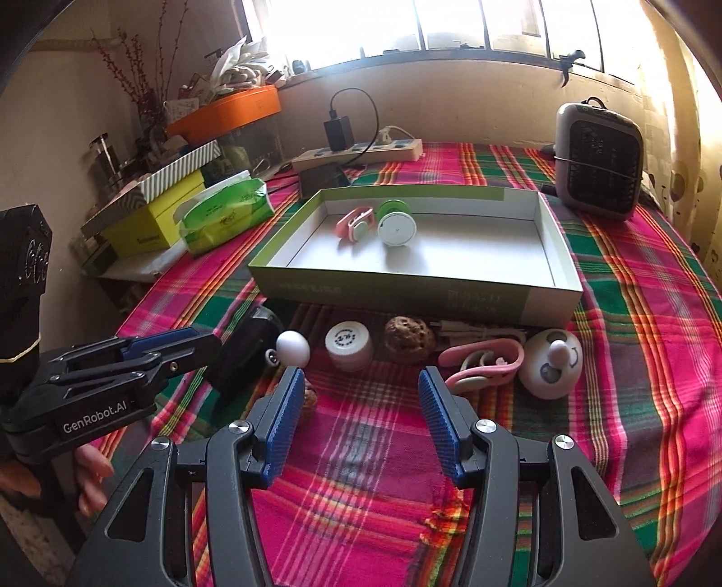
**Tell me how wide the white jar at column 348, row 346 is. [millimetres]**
Approximately 26 millimetres.

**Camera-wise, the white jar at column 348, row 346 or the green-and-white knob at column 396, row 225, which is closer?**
The white jar is nearer the lens.

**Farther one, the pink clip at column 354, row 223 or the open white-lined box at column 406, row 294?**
The farther one is the pink clip.

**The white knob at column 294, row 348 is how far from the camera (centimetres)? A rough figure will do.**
I'd estimate 16 centimetres.

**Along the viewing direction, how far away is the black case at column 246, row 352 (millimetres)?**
I'd estimate 168 millimetres.

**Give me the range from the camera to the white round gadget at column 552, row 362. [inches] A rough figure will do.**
About 5 inches.

